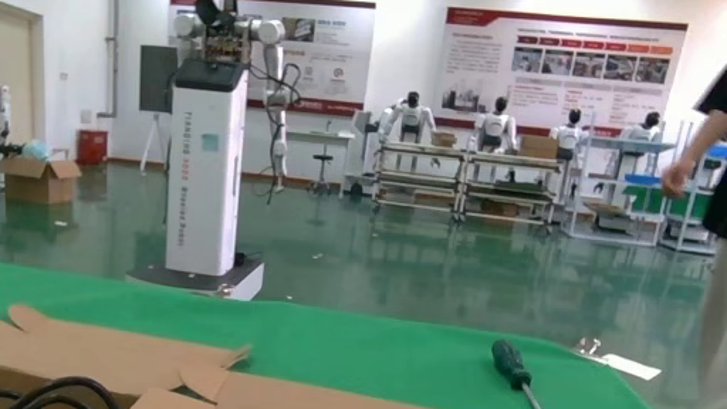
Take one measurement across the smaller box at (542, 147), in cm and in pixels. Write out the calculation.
Physical span ≈ 37.5 cm
Edge pixels: (521, 145), (557, 149)
Apparent span = √((557 - 521)² + (149 - 145)²) = 36 px
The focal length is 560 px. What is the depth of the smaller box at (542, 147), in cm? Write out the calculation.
Depth = focal length · physical span / apparent span = 560 · 37.5 / 36 = 583.3 cm
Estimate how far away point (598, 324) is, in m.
3.424
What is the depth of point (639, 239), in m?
5.741
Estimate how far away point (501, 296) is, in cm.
376.0
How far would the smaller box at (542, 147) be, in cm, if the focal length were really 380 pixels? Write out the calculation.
Depth = focal length · physical span / apparent span = 380 · 37.5 / 36 = 395.8 cm
